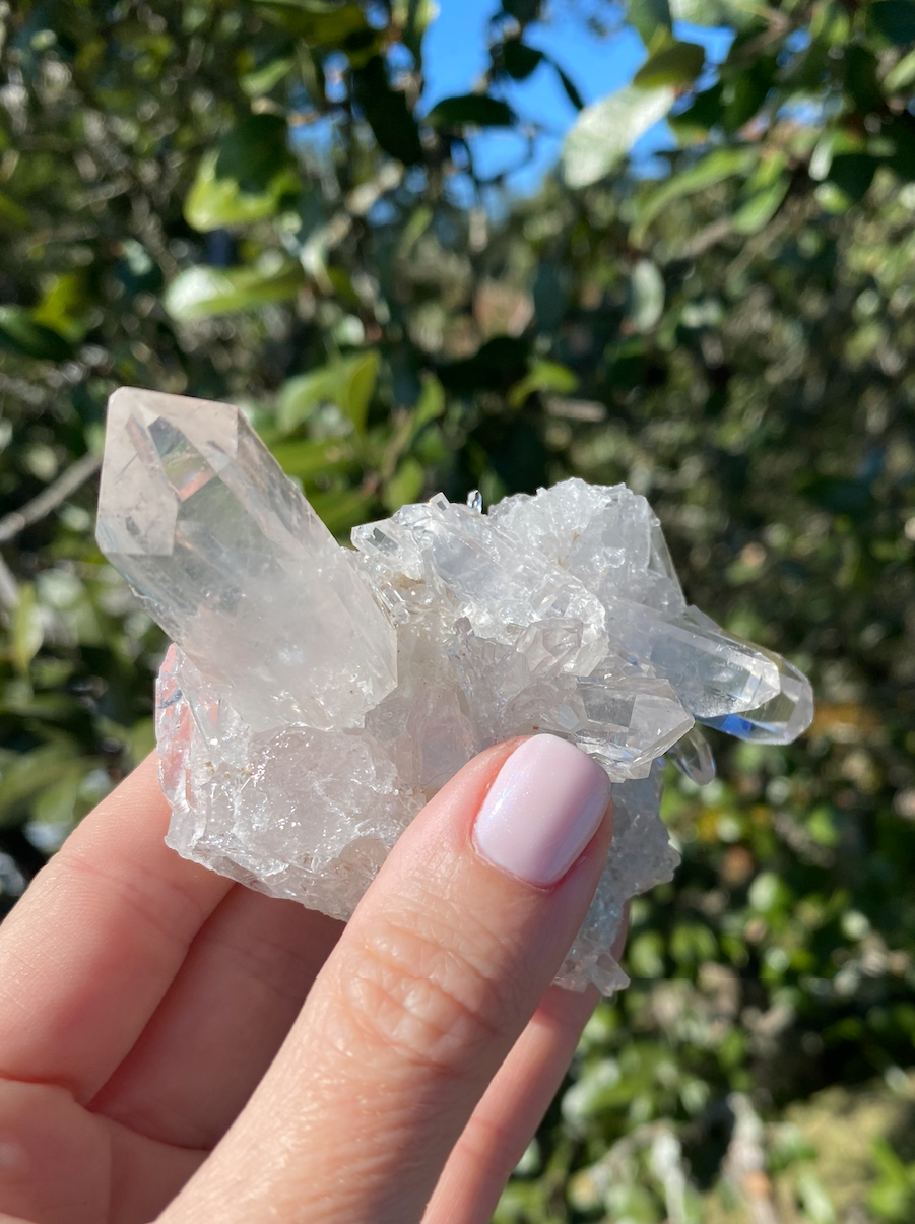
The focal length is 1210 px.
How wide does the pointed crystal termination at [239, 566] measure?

2 cm

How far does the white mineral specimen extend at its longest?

7 cm

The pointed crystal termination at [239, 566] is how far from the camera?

11 cm

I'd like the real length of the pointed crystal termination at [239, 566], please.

4 cm

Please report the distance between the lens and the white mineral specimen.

13 cm

